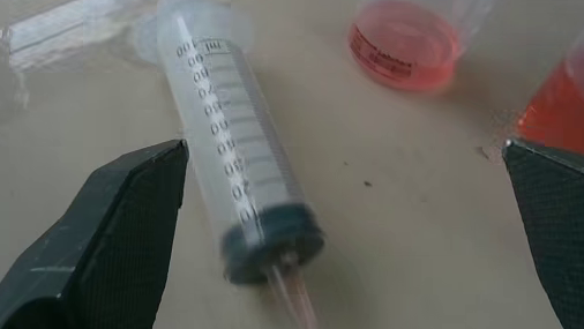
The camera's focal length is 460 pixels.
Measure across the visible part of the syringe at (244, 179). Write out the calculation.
Real size ~ 3.0 cm
Endpoints: (202, 192), (288, 166)
Size in pixels = sqrt((288 - 202)**2 + (192 - 166)**2) = 90 px
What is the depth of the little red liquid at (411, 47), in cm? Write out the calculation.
Real size ~ 5.6 cm
Endpoints: (351, 27), (454, 62)
Size in pixels = sqrt((454 - 351)**2 + (62 - 27)**2) = 109 px
Distance from the camera = focal length * real size / size in pixels = 460 * 5.6 / 109 = 23.6 cm
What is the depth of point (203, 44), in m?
0.19
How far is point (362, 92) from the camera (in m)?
0.22
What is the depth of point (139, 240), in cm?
7.2
